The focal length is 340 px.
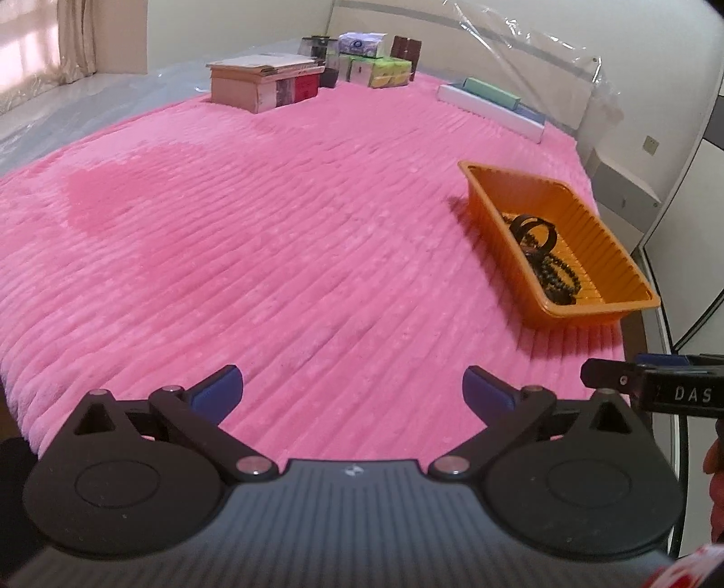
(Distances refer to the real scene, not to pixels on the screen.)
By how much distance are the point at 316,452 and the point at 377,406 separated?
0.055m

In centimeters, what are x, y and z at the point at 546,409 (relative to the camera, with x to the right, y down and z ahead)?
(5.3, 3.4, 7.7)

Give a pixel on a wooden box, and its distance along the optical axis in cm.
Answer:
[267,84], 59.1 cm

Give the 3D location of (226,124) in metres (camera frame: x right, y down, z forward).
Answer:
(-0.237, -0.304, 0.548)

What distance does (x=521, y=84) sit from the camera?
1359mm

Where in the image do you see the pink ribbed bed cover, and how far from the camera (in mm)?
[254, 235], 335 mm

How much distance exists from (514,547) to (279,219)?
362mm

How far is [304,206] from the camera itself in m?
0.386

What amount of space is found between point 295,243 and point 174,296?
130 millimetres

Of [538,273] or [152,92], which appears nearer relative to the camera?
[538,273]

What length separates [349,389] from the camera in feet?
0.760

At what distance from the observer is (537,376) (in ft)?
0.854

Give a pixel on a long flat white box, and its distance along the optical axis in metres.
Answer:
(491, 106), 0.863 metres

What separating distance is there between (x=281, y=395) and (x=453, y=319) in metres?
0.166

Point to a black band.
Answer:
(536,231)

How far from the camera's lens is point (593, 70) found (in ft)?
3.636

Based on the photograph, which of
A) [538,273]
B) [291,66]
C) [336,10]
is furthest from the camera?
[336,10]

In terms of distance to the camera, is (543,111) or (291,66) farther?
(543,111)

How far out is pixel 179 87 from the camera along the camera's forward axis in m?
0.744

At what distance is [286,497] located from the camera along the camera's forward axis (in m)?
0.051

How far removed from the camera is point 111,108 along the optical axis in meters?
0.626
